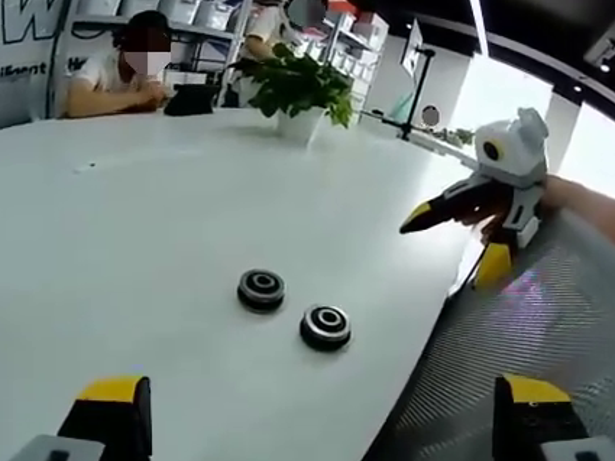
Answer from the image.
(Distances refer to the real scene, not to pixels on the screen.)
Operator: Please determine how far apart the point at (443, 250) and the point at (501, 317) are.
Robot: 25.4 cm
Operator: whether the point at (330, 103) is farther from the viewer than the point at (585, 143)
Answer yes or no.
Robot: no
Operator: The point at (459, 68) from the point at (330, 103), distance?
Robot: 508.0 cm
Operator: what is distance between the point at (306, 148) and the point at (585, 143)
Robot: 551.1 cm
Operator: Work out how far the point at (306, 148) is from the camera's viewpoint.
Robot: 90.7 cm
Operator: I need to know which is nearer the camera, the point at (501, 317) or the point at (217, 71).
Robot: the point at (501, 317)
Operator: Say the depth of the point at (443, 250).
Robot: 48.7 cm
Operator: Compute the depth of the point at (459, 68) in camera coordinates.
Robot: 443.7 cm
